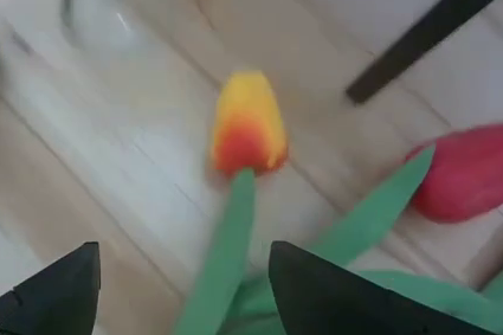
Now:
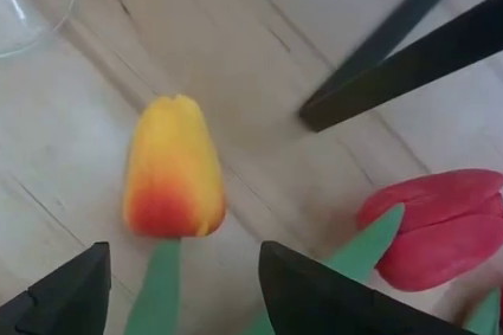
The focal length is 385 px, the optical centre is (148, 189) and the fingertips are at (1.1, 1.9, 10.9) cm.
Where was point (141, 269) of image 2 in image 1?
[220, 203]
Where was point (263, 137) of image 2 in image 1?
[318, 110]
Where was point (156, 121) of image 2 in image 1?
[235, 87]
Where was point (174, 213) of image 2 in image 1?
[250, 148]
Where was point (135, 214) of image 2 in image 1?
[220, 152]
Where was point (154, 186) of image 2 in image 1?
[235, 133]
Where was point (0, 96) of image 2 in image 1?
[120, 82]
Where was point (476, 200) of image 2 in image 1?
[497, 143]
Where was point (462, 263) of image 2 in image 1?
[493, 191]
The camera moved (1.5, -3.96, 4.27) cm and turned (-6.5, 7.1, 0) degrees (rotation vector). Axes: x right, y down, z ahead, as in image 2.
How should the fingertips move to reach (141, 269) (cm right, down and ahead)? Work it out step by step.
Match in image 1: (220, 203)
Lens distortion: small
Corrected for the turn = (220, 203) rotated by (6.5, -7.1, 0) degrees = (172, 159)
Parallax in y = 159 - 269 = -110 px
Pixels from centre = 159 - 189 = -30 px
Depth = (focal length · move down - pixels from centre · move ahead) / parallax = (385 · (-3.96) - (-30) · 4.27) / (-110) = (-1524.6 - (-128.1)) / (-110) = -1396.5 / (-110) = 12.7 cm
Right of the camera = (x - centre x) · depth / focal length = (141 - 148) · 12.7 / 385 = -0.2 cm
Down from the camera = (y - centre y) · depth / focal length = (269 - 189) · 12.7 / 385 = 2.6 cm
Offset = (right, down, depth) - fingertips = (-0.2, 2.6, 12.7) - (1.1, 1.9, 10.9) = (-1.3, 0.7, 1.8) cm
Is that point where the fingertips would close? maybe
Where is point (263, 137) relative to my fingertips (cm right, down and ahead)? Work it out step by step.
Match in image 1: (318, 110)
Lens distortion: small
Corrected for the turn = (318, 110) rotated by (6.5, -7.1, 0) degrees = (268, 68)
Parallax in y = 68 - 137 = -69 px
Pixels from centre = 68 - 189 = -121 px
Depth = (focal length · move down - pixels from centre · move ahead) / parallax = (385 · (-3.96) - (-121) · 4.27) / (-69) = (-1524.6 - (-516.67)) / (-69) = -1007.93 / (-69) = 14.6 cm
Right of the camera = (x - centre x) · depth / focal length = (263 - 148) · 14.6 / 385 = 4.4 cm
Down from the camera = (y - centre y) · depth / focal length = (137 - 189) · 14.6 / 385 = -2.0 cm
Offset = (right, down, depth) - fingertips = (4.4, -2.0, 14.6) - (1.1, 1.9, 10.9) = (3.3, -3.9, 3.7) cm
Is that point where the fingertips would close? no
